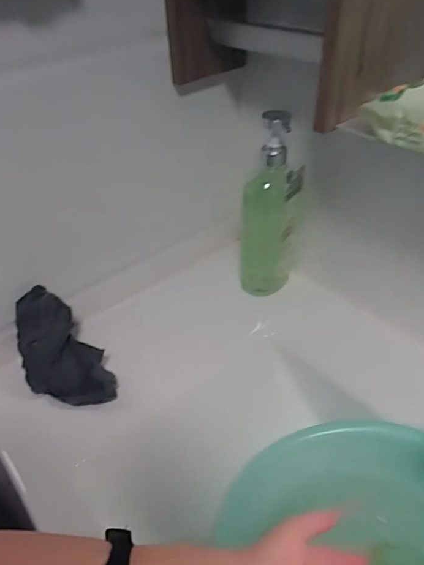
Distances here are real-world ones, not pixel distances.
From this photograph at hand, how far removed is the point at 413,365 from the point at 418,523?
187mm

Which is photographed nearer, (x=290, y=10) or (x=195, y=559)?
(x=195, y=559)

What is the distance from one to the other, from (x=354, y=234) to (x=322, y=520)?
0.39m

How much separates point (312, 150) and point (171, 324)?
1.058ft

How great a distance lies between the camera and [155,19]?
1.743 ft

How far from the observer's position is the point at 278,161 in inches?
24.57

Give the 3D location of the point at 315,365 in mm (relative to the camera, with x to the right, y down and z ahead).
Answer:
(144, 115, 628)

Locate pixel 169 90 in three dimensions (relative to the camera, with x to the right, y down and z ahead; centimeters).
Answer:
(-5.9, -26.7, 62.8)

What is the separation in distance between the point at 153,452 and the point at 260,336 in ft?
0.72

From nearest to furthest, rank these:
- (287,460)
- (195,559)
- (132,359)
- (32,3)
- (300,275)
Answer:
(195,559), (32,3), (287,460), (132,359), (300,275)

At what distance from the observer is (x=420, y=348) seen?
60.3cm

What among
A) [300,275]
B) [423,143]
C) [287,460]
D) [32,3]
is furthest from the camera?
[300,275]

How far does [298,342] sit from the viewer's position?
25.62 inches

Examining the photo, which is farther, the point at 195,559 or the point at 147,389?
the point at 147,389

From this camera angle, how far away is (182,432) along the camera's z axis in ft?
1.91

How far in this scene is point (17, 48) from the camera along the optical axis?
0.45 meters

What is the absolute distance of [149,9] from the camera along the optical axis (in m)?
0.51

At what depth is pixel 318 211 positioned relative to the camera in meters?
0.67

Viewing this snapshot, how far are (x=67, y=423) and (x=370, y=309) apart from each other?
0.44 metres

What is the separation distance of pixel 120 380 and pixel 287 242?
1.059 ft

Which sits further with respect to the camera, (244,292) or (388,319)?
(244,292)

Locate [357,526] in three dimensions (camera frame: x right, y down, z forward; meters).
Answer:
(0.173, 0.290, 0.536)

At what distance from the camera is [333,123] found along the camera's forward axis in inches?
17.91
